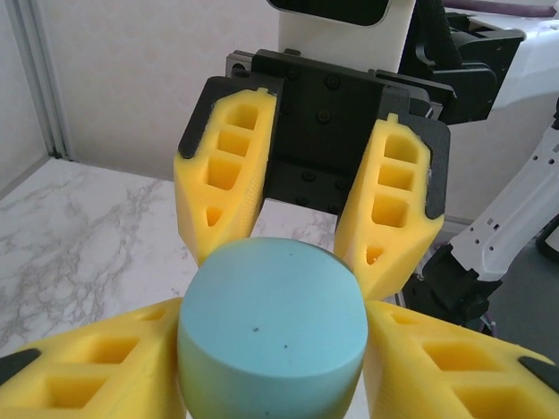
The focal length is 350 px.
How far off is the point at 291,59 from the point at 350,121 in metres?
0.034

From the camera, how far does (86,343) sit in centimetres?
6.5

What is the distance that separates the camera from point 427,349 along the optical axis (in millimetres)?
68

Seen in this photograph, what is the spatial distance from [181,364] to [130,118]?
2.498ft

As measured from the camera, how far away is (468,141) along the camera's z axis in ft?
2.333

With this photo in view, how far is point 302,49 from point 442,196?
0.274 feet

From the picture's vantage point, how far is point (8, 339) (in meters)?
0.426

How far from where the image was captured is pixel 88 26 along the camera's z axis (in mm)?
625

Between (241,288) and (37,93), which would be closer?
(241,288)

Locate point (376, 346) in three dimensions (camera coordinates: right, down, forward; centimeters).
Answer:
(2.1, 3.0, 7.7)

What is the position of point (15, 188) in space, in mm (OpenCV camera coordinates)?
(-487, -38, 634)

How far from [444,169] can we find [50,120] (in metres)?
0.826

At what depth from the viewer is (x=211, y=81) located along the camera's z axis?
0.123m

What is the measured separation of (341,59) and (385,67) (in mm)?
19

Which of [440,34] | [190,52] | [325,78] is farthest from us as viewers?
[190,52]

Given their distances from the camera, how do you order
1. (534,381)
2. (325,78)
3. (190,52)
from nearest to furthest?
(534,381) < (325,78) < (190,52)

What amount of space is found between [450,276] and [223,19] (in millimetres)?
550

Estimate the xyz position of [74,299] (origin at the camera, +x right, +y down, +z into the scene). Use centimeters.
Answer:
(-28.7, 12.6, 48.3)

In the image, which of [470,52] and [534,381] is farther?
[470,52]

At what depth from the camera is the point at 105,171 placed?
2.381 feet

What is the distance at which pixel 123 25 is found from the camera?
0.621m

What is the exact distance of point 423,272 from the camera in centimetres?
50.4

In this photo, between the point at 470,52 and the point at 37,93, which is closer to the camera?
the point at 470,52
